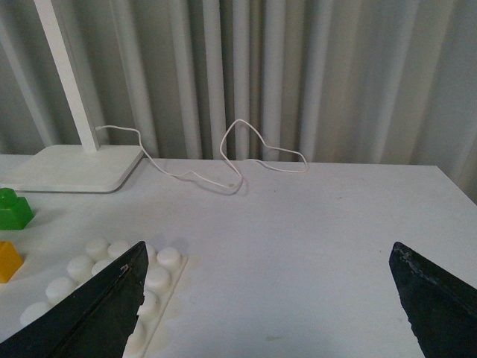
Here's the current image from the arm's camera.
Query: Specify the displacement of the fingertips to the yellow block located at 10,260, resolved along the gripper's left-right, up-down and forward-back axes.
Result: The fingertips need to go 28 centimeters to the left, 19 centimeters down and 18 centimeters forward.
